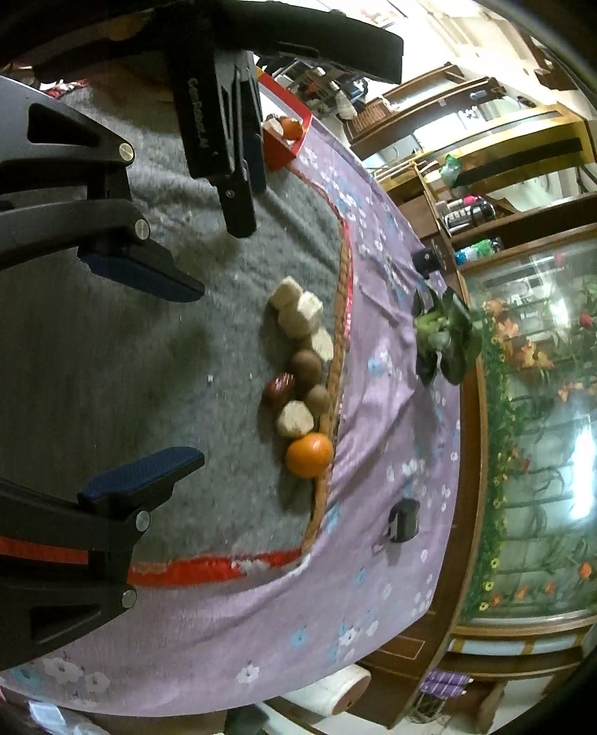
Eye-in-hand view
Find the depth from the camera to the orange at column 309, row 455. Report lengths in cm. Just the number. 17.7
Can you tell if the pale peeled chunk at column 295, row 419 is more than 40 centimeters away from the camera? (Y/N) N
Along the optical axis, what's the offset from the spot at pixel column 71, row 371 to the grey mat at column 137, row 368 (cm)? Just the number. 2.4
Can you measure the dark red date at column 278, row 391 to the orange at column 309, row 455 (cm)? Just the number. 4.7
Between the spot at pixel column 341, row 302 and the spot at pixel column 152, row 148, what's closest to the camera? spot at pixel column 152, row 148
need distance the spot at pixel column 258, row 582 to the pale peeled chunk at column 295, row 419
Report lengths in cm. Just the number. 12.3
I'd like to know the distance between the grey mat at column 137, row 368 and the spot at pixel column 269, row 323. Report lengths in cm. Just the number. 10.3
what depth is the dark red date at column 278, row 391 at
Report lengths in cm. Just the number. 18.8
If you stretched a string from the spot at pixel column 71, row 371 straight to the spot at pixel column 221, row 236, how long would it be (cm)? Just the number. 14.1
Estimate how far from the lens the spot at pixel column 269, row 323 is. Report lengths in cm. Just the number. 20.8
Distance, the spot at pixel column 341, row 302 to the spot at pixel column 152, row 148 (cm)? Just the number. 22.7
